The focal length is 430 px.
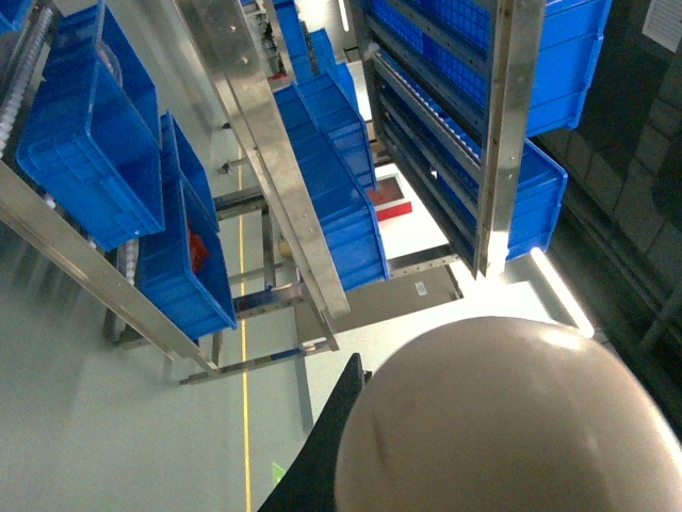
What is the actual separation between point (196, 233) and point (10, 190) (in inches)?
31.22

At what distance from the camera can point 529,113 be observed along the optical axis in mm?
931

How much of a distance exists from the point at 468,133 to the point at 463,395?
1.20 meters

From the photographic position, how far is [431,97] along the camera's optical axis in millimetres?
1328

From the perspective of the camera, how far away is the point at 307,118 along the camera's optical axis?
1.52 metres

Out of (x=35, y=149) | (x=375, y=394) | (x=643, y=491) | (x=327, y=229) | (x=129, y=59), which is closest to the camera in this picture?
(x=643, y=491)

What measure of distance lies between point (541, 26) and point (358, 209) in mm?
562

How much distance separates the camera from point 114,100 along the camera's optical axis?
120.2 cm

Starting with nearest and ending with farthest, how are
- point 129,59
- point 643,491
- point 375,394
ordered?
point 643,491, point 375,394, point 129,59

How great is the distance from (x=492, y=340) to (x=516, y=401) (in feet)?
0.04

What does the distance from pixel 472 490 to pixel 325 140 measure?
1.39m

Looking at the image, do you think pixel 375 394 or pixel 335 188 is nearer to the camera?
pixel 375 394

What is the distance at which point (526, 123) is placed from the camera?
95.0 cm

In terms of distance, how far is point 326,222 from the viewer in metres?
1.14

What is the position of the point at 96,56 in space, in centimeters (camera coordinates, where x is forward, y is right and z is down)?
(111.3, -67.2, -55.5)

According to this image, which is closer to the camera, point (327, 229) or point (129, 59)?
point (327, 229)

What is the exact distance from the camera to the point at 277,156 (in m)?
0.91

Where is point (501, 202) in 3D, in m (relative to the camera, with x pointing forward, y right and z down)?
(1.127, 0.398, -0.170)

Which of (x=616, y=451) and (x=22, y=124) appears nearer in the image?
(x=616, y=451)

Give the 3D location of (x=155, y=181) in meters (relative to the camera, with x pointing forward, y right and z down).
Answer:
(1.247, -0.576, -0.248)

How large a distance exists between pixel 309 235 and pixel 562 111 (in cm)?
67.3

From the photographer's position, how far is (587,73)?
935mm

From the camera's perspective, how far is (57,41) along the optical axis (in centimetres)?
124.8
